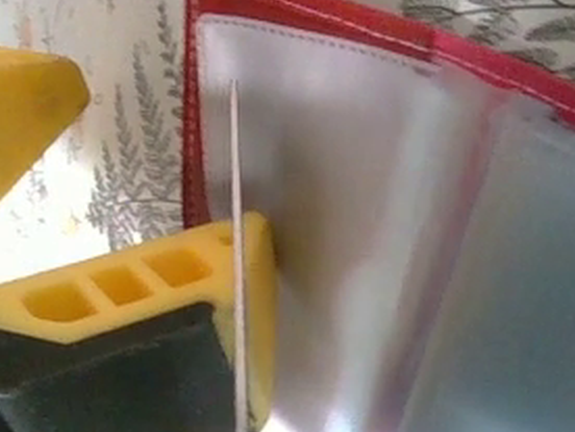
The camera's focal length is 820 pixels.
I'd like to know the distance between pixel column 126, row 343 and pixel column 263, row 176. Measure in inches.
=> 2.2
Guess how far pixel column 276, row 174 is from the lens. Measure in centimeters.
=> 16.2
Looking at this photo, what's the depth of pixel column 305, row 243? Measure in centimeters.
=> 15.8
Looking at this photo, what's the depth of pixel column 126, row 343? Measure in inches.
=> 4.8
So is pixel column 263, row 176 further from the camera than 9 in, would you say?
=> No.
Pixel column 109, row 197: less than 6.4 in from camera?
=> No.
